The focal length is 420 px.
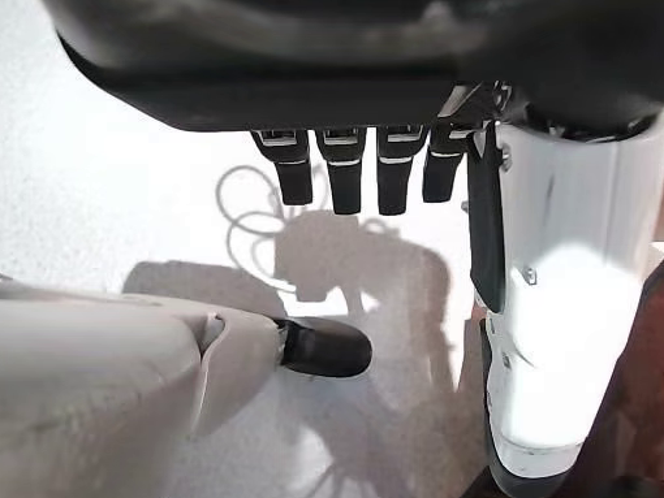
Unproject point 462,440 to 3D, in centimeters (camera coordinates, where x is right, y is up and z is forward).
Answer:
(16.3, -23.7, 51.6)

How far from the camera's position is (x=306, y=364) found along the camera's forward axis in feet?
1.507

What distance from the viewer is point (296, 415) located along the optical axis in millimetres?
496

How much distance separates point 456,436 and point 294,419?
20.0 cm

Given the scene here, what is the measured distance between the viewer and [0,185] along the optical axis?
496 millimetres

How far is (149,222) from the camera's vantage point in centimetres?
50.5

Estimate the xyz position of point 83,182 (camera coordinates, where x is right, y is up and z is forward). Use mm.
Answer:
(-279, 76, 505)

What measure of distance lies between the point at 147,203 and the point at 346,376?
30.4 centimetres

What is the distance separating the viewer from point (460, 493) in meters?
0.507

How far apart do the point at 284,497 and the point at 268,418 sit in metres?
0.088

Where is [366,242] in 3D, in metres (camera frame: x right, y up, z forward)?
(0.045, 0.008, 0.535)

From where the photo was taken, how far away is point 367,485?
0.496m

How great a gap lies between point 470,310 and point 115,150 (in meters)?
0.476

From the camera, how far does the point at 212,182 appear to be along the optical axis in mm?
521

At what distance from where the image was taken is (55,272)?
1.603ft

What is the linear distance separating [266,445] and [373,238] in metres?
0.271

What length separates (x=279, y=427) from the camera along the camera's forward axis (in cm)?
49.2

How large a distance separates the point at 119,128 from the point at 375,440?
0.478 meters
